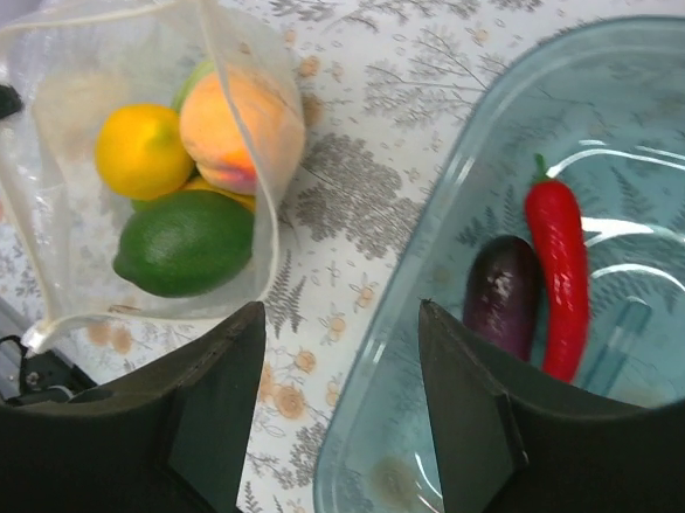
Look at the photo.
Query: Please compare the tray at (462,237) and the red chilli at (558,262) and say which is nearer to the camera. Answer in a sentence.
Result: In this photo, of the tray at (462,237) and the red chilli at (558,262), the one closer to the camera is the red chilli.
Query: Estimate depth: the surface at (159,201). (in inches) Roughly is fine. Answer in a sentence.
Result: From where the picture was taken, the surface at (159,201) is about 11in away.
Query: Depth of the surface at (544,185) from the viewer? (in inches) Roughly is fine. Answer in a sentence.
Result: The photo places the surface at (544,185) at a depth of 11in.
